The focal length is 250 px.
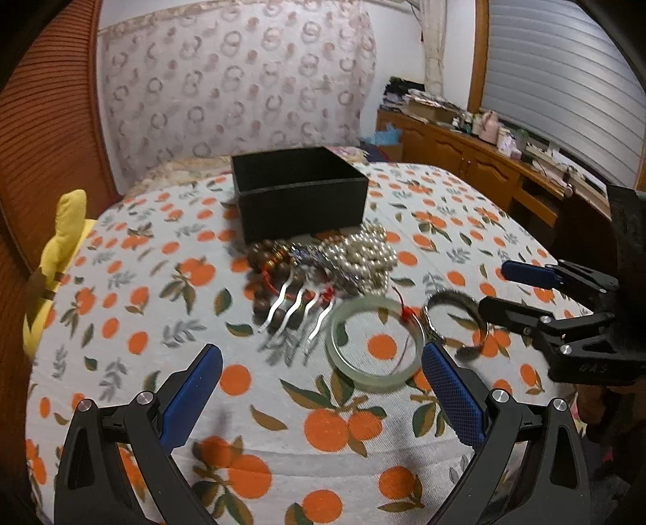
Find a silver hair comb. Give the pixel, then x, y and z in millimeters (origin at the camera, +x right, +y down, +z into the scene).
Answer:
(294,309), at (-19, 23, 165)

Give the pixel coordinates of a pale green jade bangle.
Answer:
[373,350]

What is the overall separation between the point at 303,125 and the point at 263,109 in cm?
38.4

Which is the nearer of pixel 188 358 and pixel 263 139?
pixel 188 358

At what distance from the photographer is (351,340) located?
0.168 meters

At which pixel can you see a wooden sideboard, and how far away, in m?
(485, 164), 1.129 m

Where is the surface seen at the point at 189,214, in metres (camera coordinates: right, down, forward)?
(-0.171, -0.077, 0.278)

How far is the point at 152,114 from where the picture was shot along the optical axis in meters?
1.315

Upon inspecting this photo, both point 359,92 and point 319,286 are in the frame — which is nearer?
point 319,286

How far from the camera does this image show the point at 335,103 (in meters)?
1.779

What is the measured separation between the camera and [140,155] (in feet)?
4.879

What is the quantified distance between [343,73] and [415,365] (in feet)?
7.480

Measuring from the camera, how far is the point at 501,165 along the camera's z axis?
102.5 centimetres

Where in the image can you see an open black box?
[301, 194]

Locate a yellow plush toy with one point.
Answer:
[56,259]

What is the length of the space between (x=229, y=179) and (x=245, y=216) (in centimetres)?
19.4

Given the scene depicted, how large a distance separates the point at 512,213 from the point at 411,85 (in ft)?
4.633

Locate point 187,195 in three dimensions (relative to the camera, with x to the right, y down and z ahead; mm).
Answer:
(-202, -118, 317)

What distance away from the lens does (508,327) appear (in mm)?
123

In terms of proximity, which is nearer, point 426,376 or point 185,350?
point 426,376

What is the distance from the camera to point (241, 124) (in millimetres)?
1692

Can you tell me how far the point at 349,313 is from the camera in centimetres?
18.4

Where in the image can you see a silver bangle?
(456, 319)
